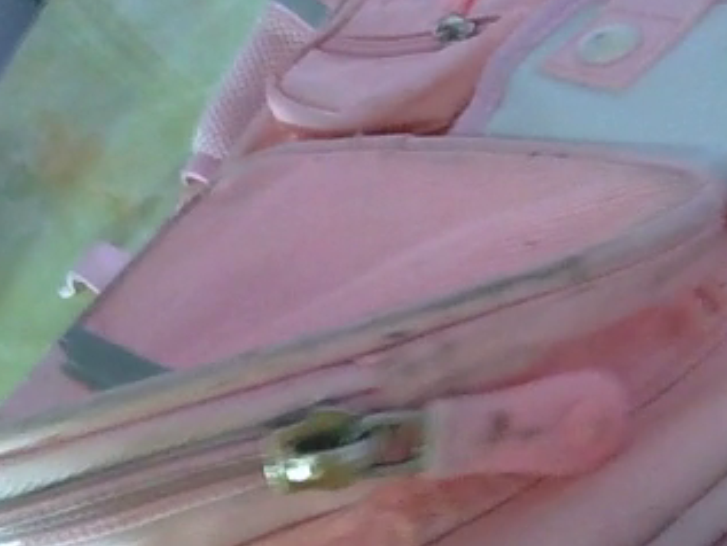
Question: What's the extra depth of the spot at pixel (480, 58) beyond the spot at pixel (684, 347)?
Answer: Roughly 113 millimeters.

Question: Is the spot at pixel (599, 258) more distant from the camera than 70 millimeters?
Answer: Yes.

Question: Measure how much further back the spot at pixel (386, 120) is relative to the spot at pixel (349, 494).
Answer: Roughly 151 millimeters.

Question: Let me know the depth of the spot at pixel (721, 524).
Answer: Roughly 114 millimeters.

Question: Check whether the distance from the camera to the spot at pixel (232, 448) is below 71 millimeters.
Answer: No.

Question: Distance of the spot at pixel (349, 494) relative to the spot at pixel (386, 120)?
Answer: Roughly 166 millimeters.

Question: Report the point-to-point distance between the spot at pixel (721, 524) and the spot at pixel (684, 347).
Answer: Roughly 29 millimeters.

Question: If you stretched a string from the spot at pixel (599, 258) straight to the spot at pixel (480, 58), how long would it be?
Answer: Roughly 137 millimeters.

